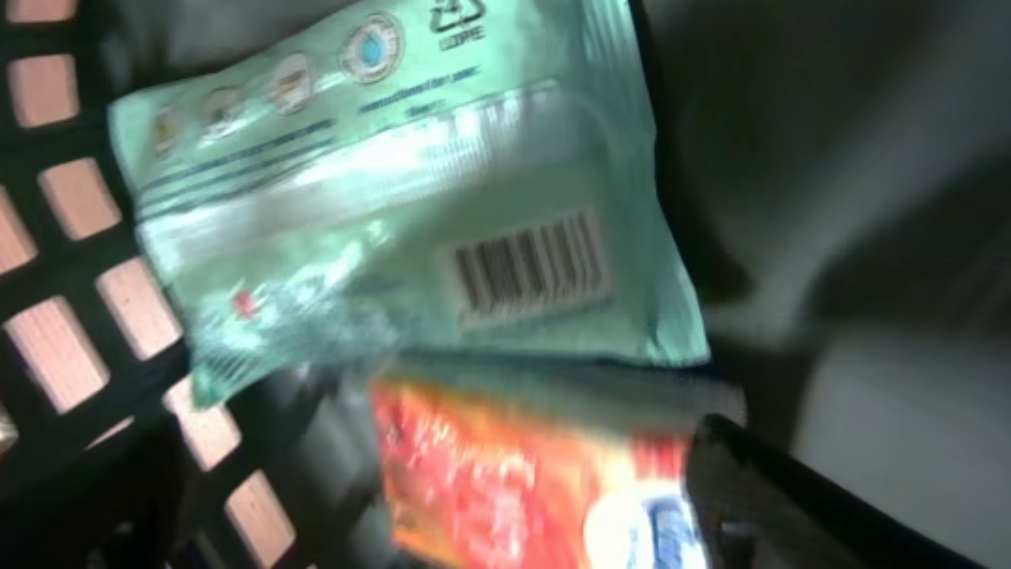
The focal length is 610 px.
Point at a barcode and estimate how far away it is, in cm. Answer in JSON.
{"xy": [528, 271], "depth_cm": 11.6}
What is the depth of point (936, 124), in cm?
10.0
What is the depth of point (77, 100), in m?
0.17
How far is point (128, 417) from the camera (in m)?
0.16
